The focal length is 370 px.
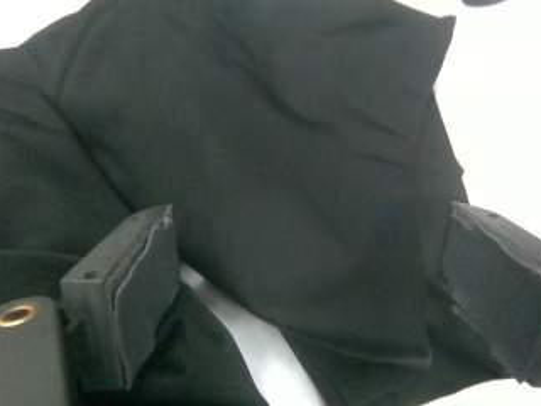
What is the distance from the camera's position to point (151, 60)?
15.7 centimetres

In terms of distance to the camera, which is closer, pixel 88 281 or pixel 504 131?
pixel 88 281

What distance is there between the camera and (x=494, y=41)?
20.7 centimetres

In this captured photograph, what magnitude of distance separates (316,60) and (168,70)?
0.067m

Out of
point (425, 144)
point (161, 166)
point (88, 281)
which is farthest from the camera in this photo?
point (425, 144)

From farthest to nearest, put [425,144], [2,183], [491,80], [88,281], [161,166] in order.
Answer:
[491,80] → [425,144] → [161,166] → [2,183] → [88,281]

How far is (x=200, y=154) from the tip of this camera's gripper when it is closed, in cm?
5.8

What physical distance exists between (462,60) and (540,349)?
177mm

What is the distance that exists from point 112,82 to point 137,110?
0.016 m

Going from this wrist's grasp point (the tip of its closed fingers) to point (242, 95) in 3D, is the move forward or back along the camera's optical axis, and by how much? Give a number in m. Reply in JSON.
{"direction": "forward", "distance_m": 0.049}

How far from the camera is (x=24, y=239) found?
11.1cm

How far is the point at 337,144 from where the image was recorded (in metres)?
0.164

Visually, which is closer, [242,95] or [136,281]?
[136,281]

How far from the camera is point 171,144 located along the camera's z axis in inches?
5.75

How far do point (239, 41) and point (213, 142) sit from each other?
5.2 centimetres

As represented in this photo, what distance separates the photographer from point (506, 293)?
72 millimetres

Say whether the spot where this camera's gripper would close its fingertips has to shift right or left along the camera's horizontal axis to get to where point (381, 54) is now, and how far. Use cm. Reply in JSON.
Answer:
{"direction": "right", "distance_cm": 4.2}

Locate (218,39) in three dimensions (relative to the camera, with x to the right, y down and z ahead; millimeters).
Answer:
(-23, -74, 165)

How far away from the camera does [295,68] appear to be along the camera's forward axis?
165 millimetres

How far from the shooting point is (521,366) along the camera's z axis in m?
0.068

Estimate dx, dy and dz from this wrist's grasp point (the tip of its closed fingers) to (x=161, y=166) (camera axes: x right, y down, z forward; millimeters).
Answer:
(-53, -22, 29)

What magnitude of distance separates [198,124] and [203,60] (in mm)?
32

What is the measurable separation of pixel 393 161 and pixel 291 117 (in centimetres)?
4.9

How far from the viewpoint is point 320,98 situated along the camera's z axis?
164 mm

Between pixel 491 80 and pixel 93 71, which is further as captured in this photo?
pixel 491 80

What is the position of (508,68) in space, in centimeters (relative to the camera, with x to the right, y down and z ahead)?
(12.9, -7.3, 19.6)

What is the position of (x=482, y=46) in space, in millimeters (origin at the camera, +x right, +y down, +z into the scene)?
(119, -88, 204)
